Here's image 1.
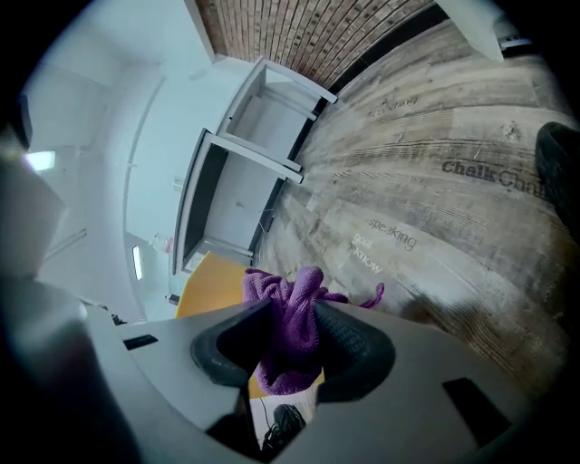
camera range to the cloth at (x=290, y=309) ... 9.8 centimetres
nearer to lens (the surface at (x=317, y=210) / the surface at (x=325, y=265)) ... The surface at (x=325, y=265)
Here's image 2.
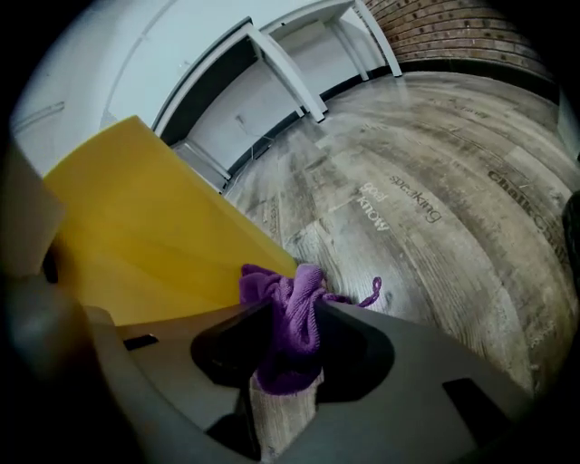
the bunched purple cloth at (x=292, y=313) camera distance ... 9.3 centimetres
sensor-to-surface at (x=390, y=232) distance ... 17.6 centimetres
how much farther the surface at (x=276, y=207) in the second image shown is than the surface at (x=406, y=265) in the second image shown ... 27.1 centimetres
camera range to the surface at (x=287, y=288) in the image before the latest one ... 10.9 centimetres
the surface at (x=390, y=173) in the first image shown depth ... 27.3 centimetres
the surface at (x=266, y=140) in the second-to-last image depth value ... 136.6 centimetres
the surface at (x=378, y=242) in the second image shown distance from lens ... 18.1 centimetres
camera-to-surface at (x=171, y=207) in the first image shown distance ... 138.6 centimetres
